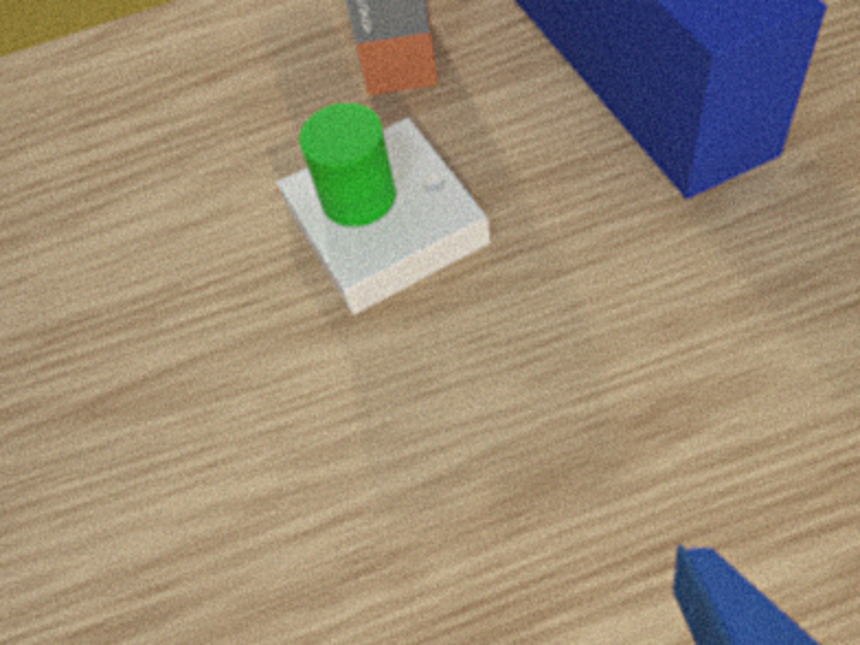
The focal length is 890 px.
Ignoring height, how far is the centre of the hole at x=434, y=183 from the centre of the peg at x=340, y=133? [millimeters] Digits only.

40

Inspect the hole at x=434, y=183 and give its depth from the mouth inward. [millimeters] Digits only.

3

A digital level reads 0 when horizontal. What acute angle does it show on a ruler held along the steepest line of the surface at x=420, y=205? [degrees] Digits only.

1

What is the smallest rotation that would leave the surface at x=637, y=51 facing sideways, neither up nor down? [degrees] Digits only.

0

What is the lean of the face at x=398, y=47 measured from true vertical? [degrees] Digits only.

0

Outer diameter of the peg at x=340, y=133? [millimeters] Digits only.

40

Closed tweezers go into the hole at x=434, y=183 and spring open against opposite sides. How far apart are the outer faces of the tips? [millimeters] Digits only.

12

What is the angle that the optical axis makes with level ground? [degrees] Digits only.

58

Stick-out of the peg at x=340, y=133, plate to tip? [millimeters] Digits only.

47

